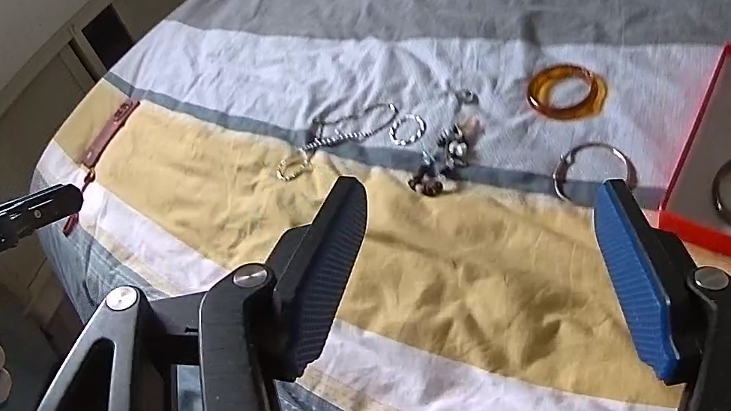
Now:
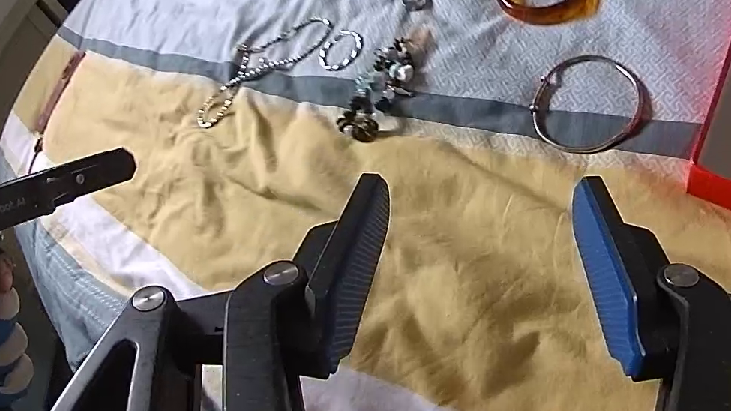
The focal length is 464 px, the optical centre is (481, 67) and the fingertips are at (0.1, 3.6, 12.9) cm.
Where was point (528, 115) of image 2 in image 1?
[551, 181]
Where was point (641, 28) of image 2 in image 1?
[631, 124]
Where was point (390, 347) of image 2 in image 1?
[454, 334]
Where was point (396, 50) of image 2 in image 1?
[454, 133]
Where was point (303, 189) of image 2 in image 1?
[386, 226]
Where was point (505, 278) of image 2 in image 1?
[537, 285]
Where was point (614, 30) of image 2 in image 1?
[612, 125]
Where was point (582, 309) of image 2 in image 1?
[589, 305]
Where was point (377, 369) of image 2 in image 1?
[444, 350]
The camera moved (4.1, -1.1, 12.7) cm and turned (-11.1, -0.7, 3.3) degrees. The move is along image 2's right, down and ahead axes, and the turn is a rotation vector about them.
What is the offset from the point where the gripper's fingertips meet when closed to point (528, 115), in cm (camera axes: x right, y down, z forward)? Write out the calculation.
In image 1: (551, 181)
Lens distortion: small
Without the rotation = (551, 181) rotated by (11.1, 0.7, -3.3) degrees = (559, 85)
Shift in x = 559 - 528 = 31 px
Pixels from centre = 559 - 481 = 78 px
Depth = (focal length × move right - pixels from centre × move ahead) / shift = (464 × 4.1 - 78 × 12.7) / 31 = (1902.4 - 990.6) / 31 = 911.8 / 31 = 29.4 cm
Right of the camera = (x - centre x) × depth / focal length = (528 - 481) × 29.4 / 464 = 3.0 cm
Down from the camera = (y - centre y) × depth / focal length = (115 - 67) × 29.4 / 464 = 3.0 cm
From the fingertips = (right, down, depth) - fingertips = (3.0, 3.0, 29.4) - (0.1, 3.6, 12.9) = (2.9, -0.6, 16.5) cm
Between the fingers? no
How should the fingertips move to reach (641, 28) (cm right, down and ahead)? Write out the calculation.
In image 1: (631, 124)
Lens distortion: small
Without the rotation = (631, 124) rotated by (11.1, 0.7, -3.3) degrees = (637, 25)
Shift in x = 637 - 641 = -4 px, too small to triangulate
Estimated depth ≈ 29.5 cm
Right of the camera ≈ 10.7 cm
Down from the camera ≈ -2.6 cm
From the fingertips = (right, down, depth) - fingertips = (10.7, -2.6, 29.5) - (0.1, 3.6, 12.9) = (10.6, -6.2, 16.6) cm
Between the fingers? no
